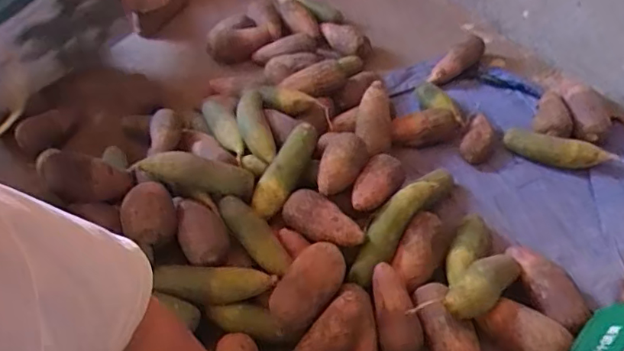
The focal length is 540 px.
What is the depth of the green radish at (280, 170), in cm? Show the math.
Edge pixels: (314, 127), (257, 213)
Physical size: about 19.1 cm
Apparent size = sqrt((314 - 257)^2 + (213 - 127)^2) = 103 px
Depth = focal length * physical size / apparent size = 540 * 19.1 / 103 = 100.1 cm
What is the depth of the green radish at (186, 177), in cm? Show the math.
Edge pixels: (140, 160), (252, 193)
Physical size: about 20.5 cm
Apparent size = sqrt((252 - 140)^2 + (193 - 160)^2) = 117 px
Depth = focal length * physical size / apparent size = 540 * 20.5 / 117 = 94.6 cm
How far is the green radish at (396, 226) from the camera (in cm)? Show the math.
Edge pixels: (442, 169), (348, 280)
Physical size: about 25.6 cm
Apparent size = sqrt((442 - 348)^2 + (280 - 169)^2) = 145 px
Depth = focal length * physical size / apparent size = 540 * 25.6 / 145 = 95.3 cm
